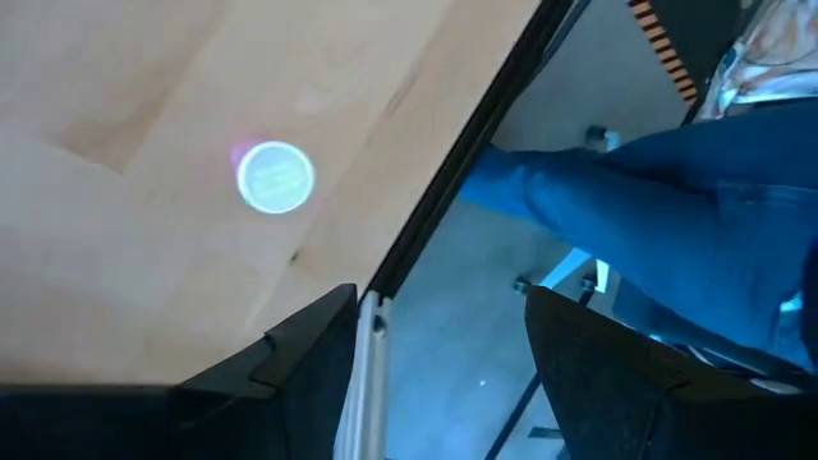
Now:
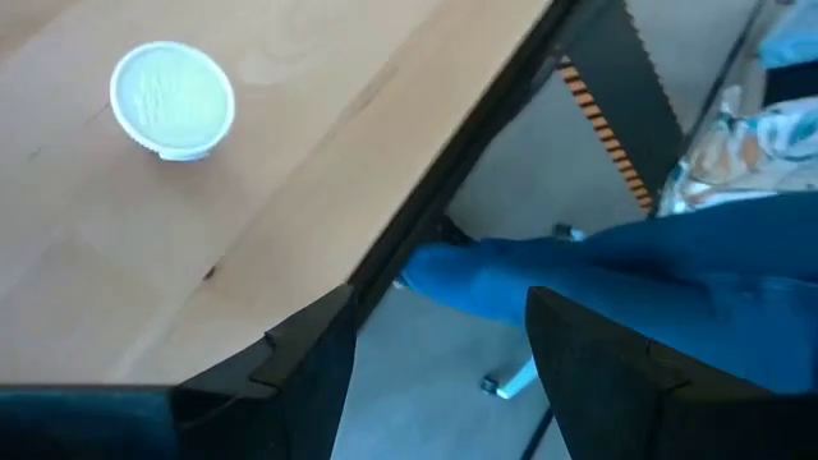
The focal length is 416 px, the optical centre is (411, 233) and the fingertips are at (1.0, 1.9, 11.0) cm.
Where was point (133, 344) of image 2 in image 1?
[250, 310]
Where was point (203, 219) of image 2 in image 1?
[284, 220]
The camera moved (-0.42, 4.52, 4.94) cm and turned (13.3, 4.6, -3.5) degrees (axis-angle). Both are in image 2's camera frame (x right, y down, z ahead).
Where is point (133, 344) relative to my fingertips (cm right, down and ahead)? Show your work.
Match in image 1: (250, 310)
Lens distortion: small
Corrected for the turn = (250, 310) rotated by (-13.3, -4.6, 3.5) degrees = (188, 409)
Parallax in y = 409 - 344 = 65 px
Pixels from centre = 409 - 233 = 176 px
Depth = (focal length · move down - pixels from centre · move ahead) / parallax = (416 · 4.52 - 176 · 4.94) / 65 = (1880.32 - 869.44) / 65 = 1010.88 / 65 = 15.6 cm
Right of the camera ≈ -10.6 cm
Down from the camera ≈ 4.2 cm
From the fingertips = (right, down, depth) - fingertips = (-10.6, 4.2, 15.6) - (1.0, 1.9, 11.0) = (-11.6, 2.3, 4.6) cm
Would closing now pinch that exact spot? no
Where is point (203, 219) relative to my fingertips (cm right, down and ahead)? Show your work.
Match in image 1: (284, 220)
Lens distortion: small
Corrected for the turn = (284, 220) rotated by (-13.3, -4.6, 3.5) degrees = (242, 309)
Parallax in y = 309 - 219 = 90 px
Pixels from centre = 309 - 233 = 76 px
Depth = (focal length · move down - pixels from centre · move ahead) / parallax = (416 · 4.52 - 76 · 4.94) / 90 = (1880.32 - 375.44) / 90 = 1504.88 / 90 = 16.7 cm
Right of the camera = (x - centre x) · depth / focal length = (203 - 411) · 16.7 / 416 = -8.3 cm
Down from the camera = (y - centre y) · depth / focal length = (219 - 233) · 16.7 / 416 = -0.6 cm
From the fingertips = (right, down, depth) - fingertips = (-8.3, -0.6, 16.7) - (1.0, 1.9, 11.0) = (-9.3, -2.5, 5.7) cm
Would closing now pinch that exact spot? no
